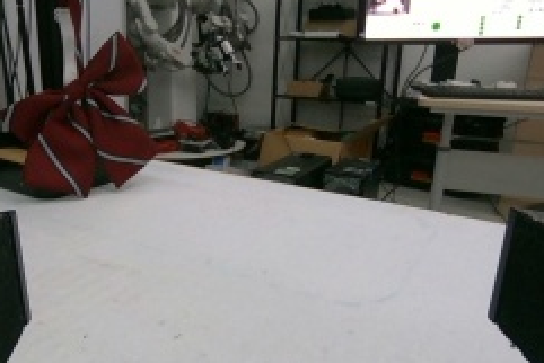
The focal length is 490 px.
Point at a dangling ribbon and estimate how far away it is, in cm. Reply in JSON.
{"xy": [80, 136], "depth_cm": 44.0}
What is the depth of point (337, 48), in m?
3.225
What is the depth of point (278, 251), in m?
0.339
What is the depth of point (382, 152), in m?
2.813
